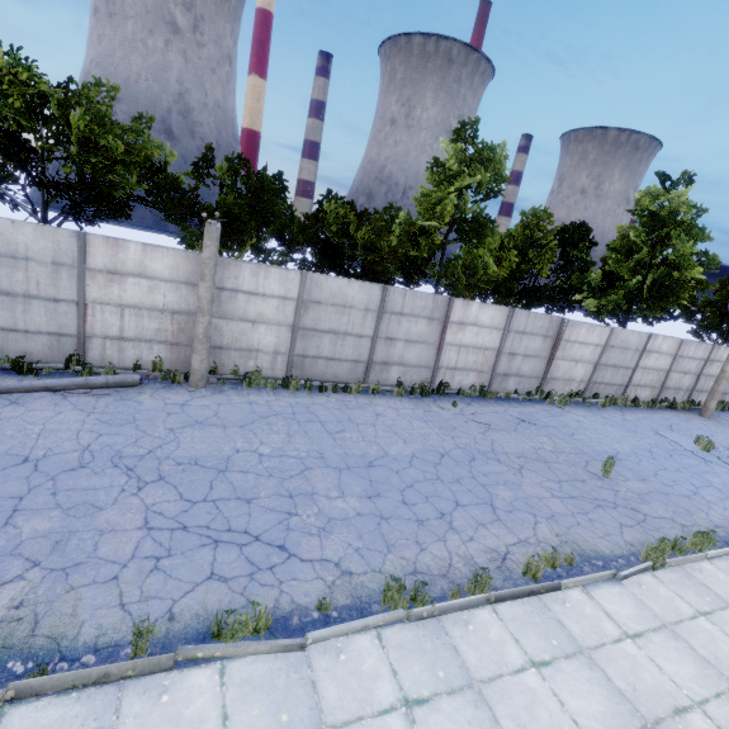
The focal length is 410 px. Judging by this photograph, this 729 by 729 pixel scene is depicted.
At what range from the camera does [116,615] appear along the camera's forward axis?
5.09 meters

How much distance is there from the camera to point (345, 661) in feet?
16.7

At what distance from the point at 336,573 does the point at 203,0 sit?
8401 cm

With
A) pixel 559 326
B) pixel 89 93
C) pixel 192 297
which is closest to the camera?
pixel 192 297

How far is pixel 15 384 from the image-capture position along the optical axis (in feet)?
31.2

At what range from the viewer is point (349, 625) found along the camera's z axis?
540cm

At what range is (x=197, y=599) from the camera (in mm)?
5516

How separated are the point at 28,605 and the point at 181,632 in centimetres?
186

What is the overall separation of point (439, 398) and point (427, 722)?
448 inches

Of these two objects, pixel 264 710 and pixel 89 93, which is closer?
pixel 264 710

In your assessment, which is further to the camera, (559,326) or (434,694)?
(559,326)

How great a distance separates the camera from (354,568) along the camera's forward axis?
6.55 m

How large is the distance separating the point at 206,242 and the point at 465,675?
35.0ft

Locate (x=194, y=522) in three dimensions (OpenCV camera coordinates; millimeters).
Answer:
(-2826, 2647, 6836)

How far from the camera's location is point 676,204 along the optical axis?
20609 millimetres

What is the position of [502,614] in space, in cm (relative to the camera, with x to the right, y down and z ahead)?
(215, 388, 624)

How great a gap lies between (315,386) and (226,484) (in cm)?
634

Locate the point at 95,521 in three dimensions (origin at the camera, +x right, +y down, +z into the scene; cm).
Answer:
(-420, 247, 646)

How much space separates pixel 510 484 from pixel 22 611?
9362 millimetres

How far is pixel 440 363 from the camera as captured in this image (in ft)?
52.7

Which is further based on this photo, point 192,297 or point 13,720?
point 192,297

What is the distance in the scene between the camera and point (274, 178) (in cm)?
1608

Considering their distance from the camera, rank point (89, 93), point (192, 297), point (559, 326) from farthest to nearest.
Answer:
1. point (559, 326)
2. point (89, 93)
3. point (192, 297)
